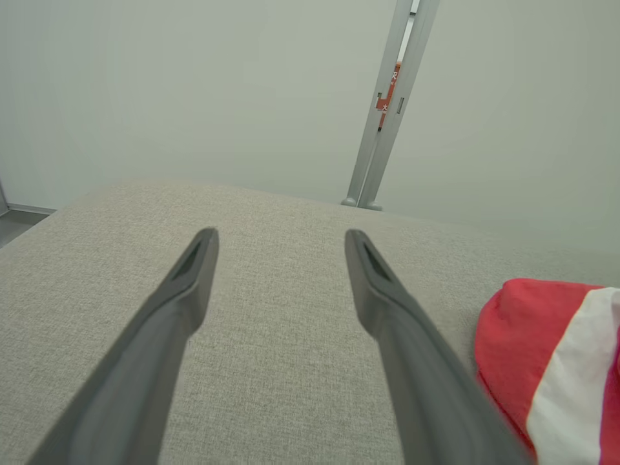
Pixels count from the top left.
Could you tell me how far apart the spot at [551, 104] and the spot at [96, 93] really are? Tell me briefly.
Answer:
Taking depth into account, the spot at [551, 104] and the spot at [96, 93] are 40.9 inches apart.
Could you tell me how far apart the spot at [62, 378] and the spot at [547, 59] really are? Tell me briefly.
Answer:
Taking depth into account, the spot at [62, 378] and the spot at [547, 59] are 37.1 inches apart.
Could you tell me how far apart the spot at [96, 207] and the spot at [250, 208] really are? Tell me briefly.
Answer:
Taking depth into account, the spot at [96, 207] and the spot at [250, 208] are 8.0 inches apart.
